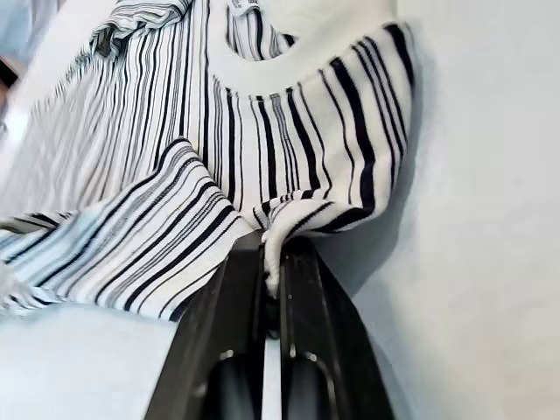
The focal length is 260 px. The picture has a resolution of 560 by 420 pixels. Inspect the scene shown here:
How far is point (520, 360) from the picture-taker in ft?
0.216

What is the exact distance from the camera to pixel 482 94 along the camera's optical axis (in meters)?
0.087

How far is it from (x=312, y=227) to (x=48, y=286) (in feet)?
0.625

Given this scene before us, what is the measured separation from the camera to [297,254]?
0.239 feet

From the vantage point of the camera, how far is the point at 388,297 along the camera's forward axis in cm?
8.4

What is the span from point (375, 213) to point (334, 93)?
0.175ft

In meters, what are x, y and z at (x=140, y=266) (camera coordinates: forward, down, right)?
(0.133, 0.021, -0.071)

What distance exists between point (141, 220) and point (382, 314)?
12.8 centimetres

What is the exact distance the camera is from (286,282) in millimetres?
66

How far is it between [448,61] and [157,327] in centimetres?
16.3

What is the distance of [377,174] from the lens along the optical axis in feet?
0.285

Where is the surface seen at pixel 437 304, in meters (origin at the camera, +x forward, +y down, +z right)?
(0.078, 0.024, 0.046)

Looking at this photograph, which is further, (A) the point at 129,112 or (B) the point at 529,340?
(A) the point at 129,112

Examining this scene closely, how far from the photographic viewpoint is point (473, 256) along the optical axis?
7.7cm

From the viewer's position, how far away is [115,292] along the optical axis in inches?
5.31

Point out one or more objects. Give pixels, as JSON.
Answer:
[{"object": "small tag", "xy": [245, 8]}]
